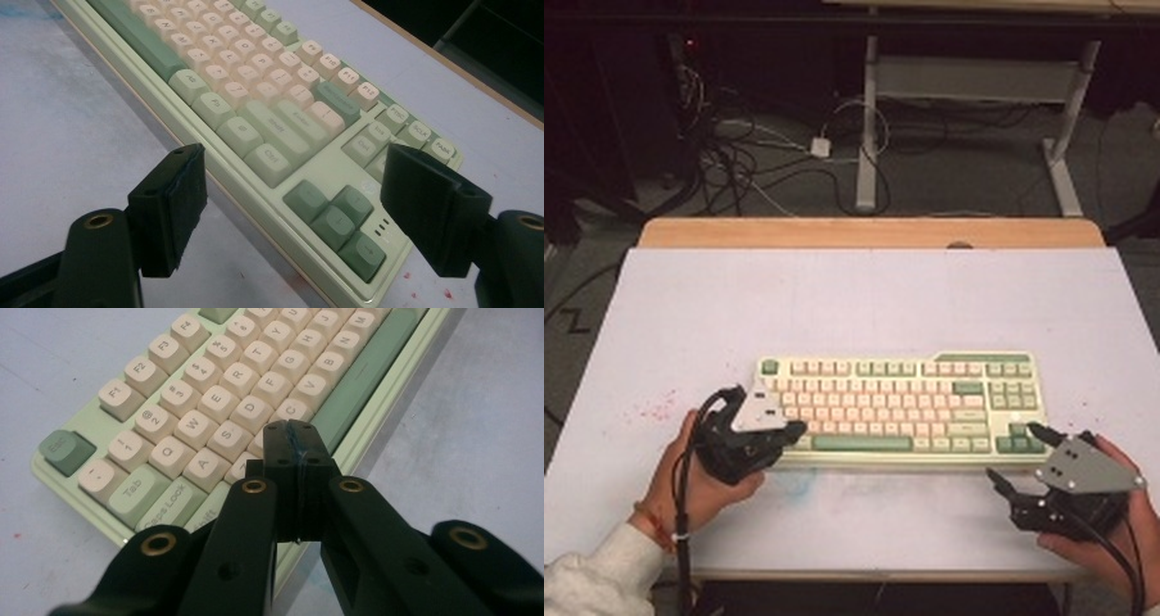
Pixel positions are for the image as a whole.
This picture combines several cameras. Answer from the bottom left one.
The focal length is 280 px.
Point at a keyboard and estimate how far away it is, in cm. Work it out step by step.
Position in the image: (212, 390)
Endpoints: (38, 476), (437, 329)
Size in the image = √((437 − 38)² + (476 − 329)²) = 425 px
Actual size ≈ 23.9 cm
Depth = focal length × actual size ÷ size in the image = 280 × 23.9 ÷ 425 = 15.7 cm
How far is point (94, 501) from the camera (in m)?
0.133
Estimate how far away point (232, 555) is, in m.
0.056
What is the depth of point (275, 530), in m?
0.066
